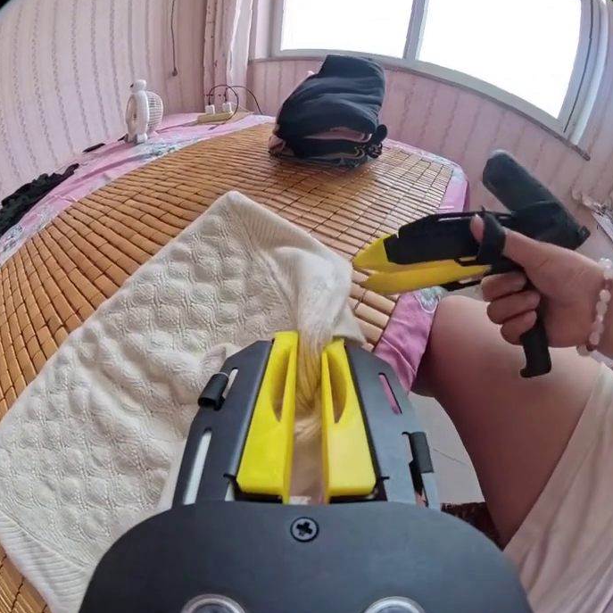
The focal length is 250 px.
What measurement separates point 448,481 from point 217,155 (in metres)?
1.262

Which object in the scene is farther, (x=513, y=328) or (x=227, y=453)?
(x=513, y=328)

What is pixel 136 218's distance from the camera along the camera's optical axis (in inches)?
17.15

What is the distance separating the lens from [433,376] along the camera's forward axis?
297mm

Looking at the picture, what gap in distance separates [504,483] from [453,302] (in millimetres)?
252

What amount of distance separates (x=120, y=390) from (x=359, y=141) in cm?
63.1

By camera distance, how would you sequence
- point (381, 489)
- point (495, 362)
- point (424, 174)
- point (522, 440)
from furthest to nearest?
point (424, 174)
point (495, 362)
point (522, 440)
point (381, 489)

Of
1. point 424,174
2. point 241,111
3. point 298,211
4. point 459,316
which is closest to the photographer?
point 459,316

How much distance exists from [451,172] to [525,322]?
2.851 ft

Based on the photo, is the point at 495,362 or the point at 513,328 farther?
the point at 495,362

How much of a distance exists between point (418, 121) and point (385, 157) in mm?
969

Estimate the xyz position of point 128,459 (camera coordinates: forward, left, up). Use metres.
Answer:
(0.152, 0.150, -0.121)

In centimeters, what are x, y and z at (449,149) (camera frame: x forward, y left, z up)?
(126.6, -87.7, 100.9)

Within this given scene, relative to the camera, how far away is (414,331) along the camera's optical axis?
306 millimetres

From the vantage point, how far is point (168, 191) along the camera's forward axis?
513 millimetres

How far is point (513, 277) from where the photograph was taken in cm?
14.6

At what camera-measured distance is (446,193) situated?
60.9cm

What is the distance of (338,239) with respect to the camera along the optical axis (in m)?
0.391

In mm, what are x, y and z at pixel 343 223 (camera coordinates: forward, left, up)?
(426, -64, 145)

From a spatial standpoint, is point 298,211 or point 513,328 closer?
point 513,328

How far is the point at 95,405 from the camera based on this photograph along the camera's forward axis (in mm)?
168

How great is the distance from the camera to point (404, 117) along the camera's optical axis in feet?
4.257

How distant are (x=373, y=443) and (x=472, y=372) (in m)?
0.240
